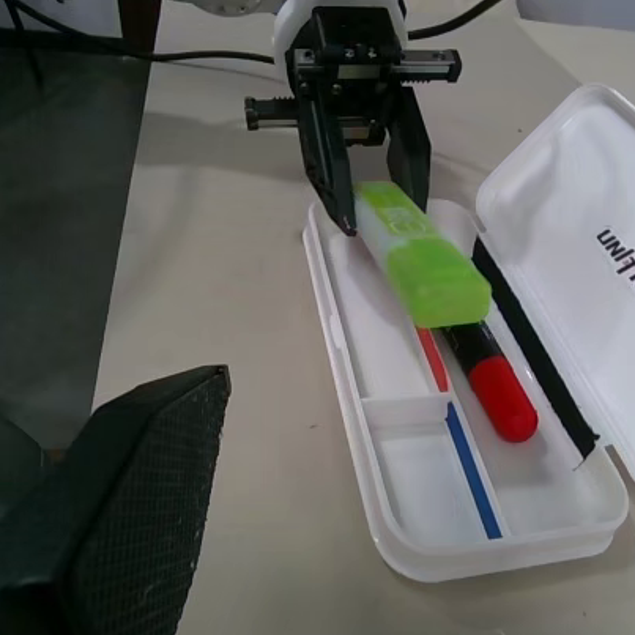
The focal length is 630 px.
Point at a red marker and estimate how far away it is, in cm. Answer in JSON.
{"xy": [503, 399], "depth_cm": 23.3}
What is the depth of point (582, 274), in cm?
27.0
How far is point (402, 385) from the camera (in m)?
0.26
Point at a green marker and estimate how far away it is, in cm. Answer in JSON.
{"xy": [437, 284], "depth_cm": 21.0}
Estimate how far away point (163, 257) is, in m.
0.29
